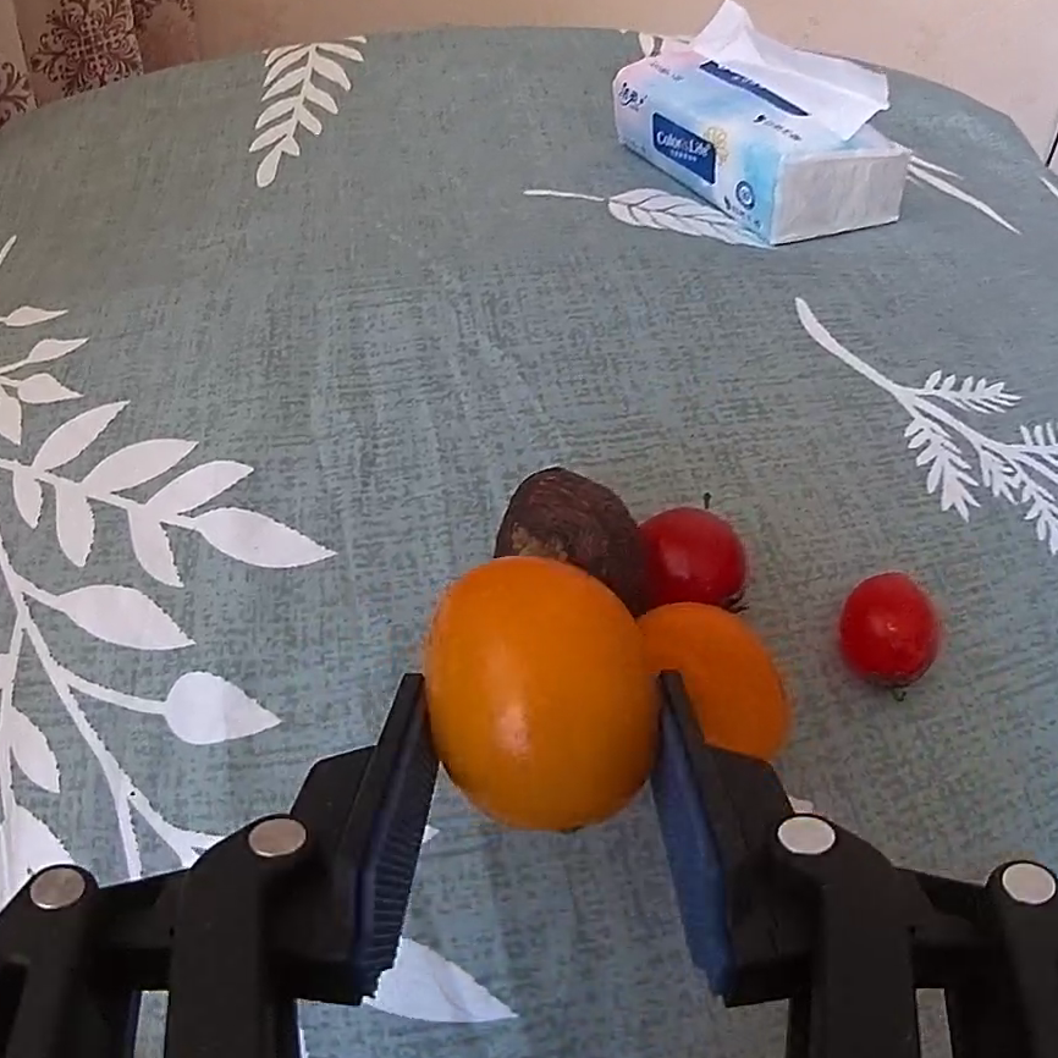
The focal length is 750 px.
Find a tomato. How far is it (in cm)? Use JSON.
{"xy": [891, 631], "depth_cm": 15.9}
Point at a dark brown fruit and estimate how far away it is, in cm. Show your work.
Pixel: (572, 519)
Endpoints: (510, 503), (644, 560)
Apparent size = sqrt((644 - 510)^2 + (560 - 503)^2) = 146 px
Real size: about 3.1 cm
Distance = focal length * real size / apparent size = 750 * 3.1 / 146 = 15.9 cm
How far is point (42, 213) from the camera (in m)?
0.311
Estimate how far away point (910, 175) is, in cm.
36.4
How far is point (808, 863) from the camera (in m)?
0.069
